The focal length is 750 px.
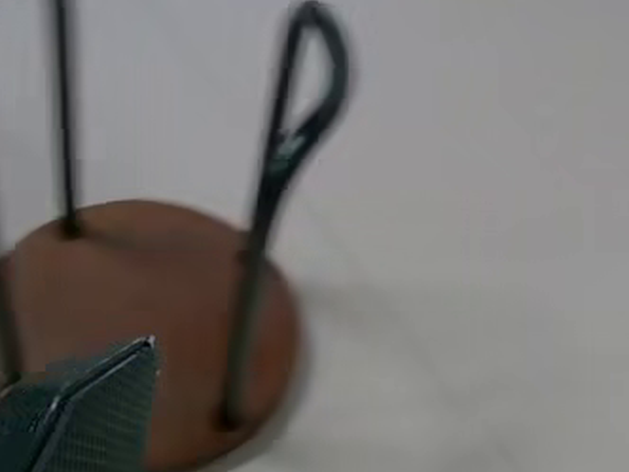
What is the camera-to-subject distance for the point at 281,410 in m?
0.244

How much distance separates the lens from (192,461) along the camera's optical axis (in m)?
0.224

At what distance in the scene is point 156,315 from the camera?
25.1cm

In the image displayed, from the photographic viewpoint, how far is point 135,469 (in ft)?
0.304

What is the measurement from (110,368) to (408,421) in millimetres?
179

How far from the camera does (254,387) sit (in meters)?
0.244

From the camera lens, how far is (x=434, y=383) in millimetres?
260

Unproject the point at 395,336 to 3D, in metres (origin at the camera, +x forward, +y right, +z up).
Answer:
(0.270, 0.029, -0.037)

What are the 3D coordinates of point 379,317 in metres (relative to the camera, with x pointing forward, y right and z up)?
(0.273, 0.024, -0.030)

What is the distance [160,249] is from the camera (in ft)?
0.874

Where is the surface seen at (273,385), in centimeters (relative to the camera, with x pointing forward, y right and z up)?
(24.6, -1.3, -5.0)

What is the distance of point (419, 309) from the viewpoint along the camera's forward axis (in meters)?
0.279

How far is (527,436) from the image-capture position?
0.826 feet
